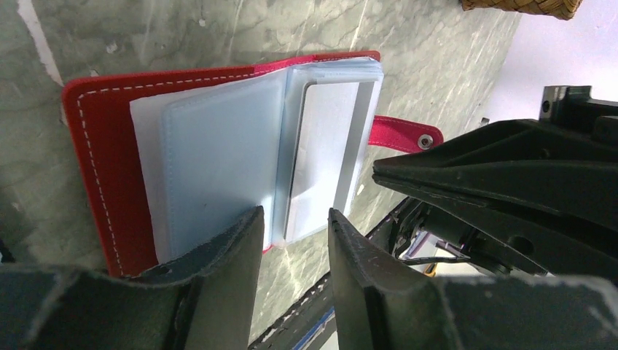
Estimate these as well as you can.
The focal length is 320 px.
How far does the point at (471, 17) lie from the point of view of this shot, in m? ~0.295 meters
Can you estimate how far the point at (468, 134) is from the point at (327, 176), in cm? ~8.2 centimeters
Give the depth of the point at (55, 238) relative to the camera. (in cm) ~9.2 centimeters
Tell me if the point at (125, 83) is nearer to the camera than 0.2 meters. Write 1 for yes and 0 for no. 1
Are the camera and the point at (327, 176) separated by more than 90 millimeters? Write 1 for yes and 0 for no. 1
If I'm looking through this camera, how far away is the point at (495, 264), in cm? ~36.2 centimeters
